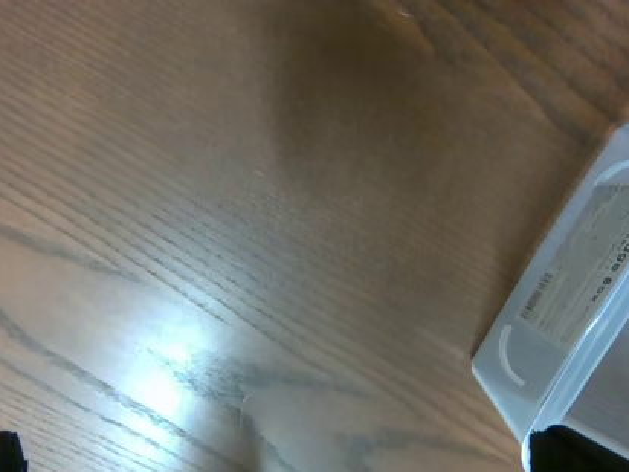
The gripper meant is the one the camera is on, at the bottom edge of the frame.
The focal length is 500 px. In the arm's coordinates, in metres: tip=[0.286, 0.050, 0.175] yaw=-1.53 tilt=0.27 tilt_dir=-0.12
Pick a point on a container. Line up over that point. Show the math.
Container: pixel (605, 382)
Going straight down, the gripper lands at: (279, 274)
Gap right in the image: about 0.197 m
Gap up in the image: about -0.066 m
Image right, in the arm's axes = (cos(yaw), sin(yaw)) = (cos(-1.53), sin(-1.53)) = (0.041, -0.999)
Image up, in the arm's axes = (-sin(yaw), cos(yaw)) = (0.999, 0.041)
Move = gap right * image right + gap up * image up = 0.197 * (0.041, -0.999) + (-0.066) * (0.999, 0.041) = (-0.058, -0.200) m
Target = tip + move = (0.286, 0.050) + (-0.058, -0.200) = (0.228, -0.150) m
Distance to move = sqrt((-0.058)^2 + (-0.200)^2) = 0.208 m
Lined up before moving (within 0.02 m)? 0.208 >= 0.02, so no
